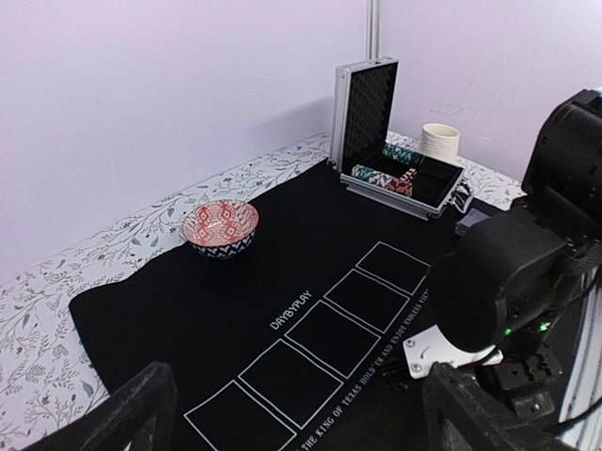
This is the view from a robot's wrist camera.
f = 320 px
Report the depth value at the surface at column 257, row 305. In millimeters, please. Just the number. 410
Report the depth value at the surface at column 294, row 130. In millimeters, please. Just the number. 812
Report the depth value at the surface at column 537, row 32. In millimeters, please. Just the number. 503
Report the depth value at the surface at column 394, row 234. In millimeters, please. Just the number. 518
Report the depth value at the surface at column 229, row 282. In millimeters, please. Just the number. 444
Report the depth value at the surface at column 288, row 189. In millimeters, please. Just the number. 637
